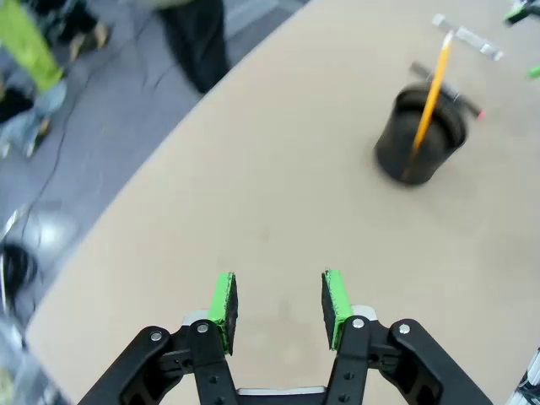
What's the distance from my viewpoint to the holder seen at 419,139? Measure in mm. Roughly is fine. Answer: 256
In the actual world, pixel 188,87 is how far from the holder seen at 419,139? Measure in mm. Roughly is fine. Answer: 1477
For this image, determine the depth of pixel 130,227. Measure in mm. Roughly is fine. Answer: 359
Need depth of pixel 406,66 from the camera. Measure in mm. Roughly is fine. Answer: 394
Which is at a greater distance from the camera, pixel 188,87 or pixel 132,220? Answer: pixel 188,87
